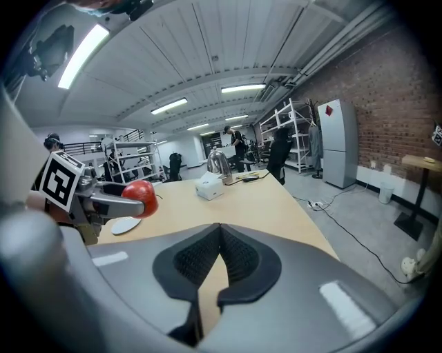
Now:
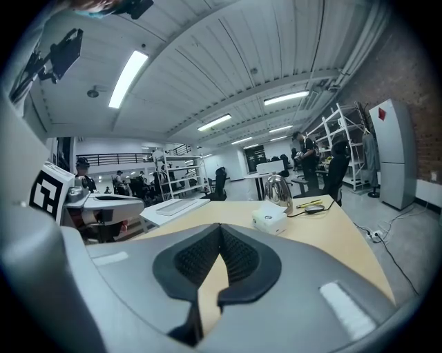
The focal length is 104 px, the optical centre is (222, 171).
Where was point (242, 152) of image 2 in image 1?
[198, 138]
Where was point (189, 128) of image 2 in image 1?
[142, 111]
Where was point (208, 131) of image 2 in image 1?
[163, 115]
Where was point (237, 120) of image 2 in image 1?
[194, 106]
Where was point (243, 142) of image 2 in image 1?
[199, 128]
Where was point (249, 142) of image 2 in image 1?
[206, 129]
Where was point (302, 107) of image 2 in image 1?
[258, 99]
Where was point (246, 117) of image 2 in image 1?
[203, 103]
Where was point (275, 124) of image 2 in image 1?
[232, 113]
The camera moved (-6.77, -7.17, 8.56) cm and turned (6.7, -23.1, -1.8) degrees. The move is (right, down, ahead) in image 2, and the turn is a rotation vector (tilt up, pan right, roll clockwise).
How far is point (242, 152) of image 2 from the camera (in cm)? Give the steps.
In image 1: (198, 138)
Lens distortion: small
Corrected for the turn = (198, 138) rotated by (-6.7, 23.1, 1.8) degrees = (241, 151)
Shift in x = 241 − 242 = -1 px, too small to triangulate
Depth ≈ 509.2 cm
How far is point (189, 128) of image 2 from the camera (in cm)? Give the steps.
In image 1: (142, 111)
Lens distortion: too large to triangulate
Depth ≈ 361.1 cm
